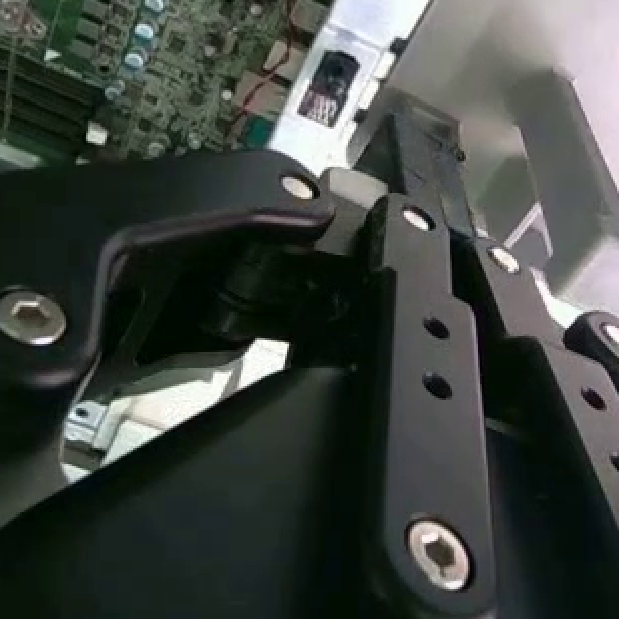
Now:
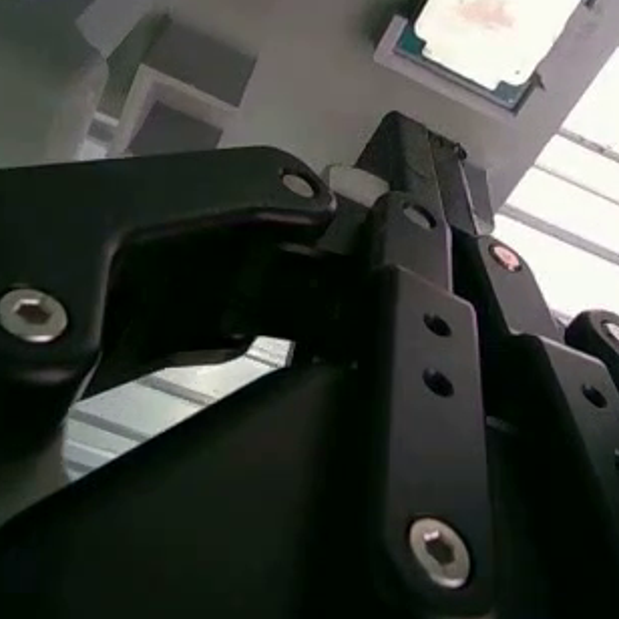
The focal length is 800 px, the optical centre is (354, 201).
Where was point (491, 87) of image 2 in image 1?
out of view
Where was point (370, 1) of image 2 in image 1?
out of view
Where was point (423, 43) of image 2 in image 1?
out of view
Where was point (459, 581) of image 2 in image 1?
on the gripper
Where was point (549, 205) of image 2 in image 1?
out of view
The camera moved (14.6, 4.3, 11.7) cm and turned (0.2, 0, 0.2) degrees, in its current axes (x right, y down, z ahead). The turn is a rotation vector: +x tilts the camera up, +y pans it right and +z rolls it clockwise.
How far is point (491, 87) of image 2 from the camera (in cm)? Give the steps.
In image 1: out of view, so can't triangulate
Estimated depth ≈ 26.8 cm
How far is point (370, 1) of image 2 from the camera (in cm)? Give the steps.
In image 1: out of view, so can't triangulate
Estimated depth ≈ 26.7 cm
